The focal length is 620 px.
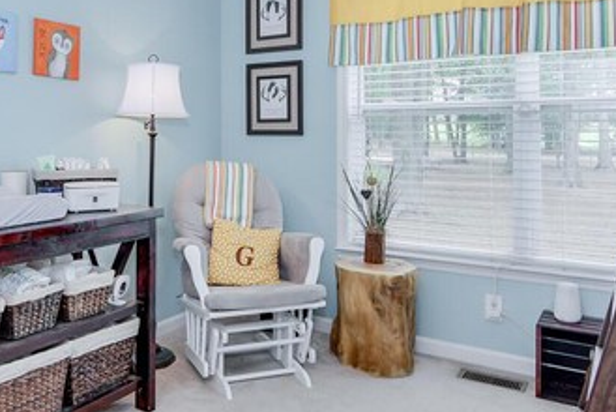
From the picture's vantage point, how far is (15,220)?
2.13m

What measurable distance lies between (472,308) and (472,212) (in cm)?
50

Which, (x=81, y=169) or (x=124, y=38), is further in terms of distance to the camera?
(x=124, y=38)

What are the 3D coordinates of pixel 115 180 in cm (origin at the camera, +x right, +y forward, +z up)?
(-86, 268, 11)

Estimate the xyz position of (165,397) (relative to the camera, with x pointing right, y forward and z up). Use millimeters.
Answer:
(-653, 2867, -861)

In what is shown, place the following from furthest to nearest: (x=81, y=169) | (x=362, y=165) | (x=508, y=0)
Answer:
(x=362, y=165), (x=508, y=0), (x=81, y=169)

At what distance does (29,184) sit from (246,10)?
1946 millimetres

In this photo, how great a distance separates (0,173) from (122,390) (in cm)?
107

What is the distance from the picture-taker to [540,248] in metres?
3.36

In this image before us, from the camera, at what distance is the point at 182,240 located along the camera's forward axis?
10.2ft

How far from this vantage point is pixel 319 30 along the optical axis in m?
3.74

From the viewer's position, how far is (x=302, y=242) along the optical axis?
332 cm

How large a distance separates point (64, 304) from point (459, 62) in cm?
234

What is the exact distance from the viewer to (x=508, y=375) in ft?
11.1

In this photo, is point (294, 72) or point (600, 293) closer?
point (600, 293)

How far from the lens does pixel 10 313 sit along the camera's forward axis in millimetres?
2175

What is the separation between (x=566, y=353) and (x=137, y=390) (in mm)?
1941

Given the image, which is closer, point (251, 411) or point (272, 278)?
point (251, 411)

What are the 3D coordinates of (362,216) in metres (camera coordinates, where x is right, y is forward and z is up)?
(0.30, 3.70, -0.05)

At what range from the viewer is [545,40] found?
3106 mm

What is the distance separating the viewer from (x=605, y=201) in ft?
10.5

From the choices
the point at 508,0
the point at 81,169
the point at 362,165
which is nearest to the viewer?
the point at 81,169

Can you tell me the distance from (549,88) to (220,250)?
72.6 inches
